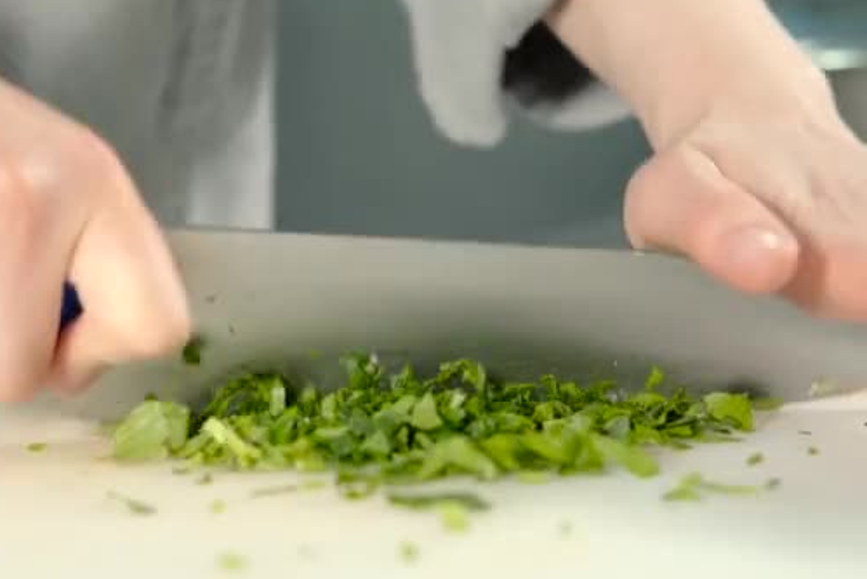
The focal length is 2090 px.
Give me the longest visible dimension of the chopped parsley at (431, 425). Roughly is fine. 6in
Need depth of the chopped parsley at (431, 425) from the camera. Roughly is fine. 19in
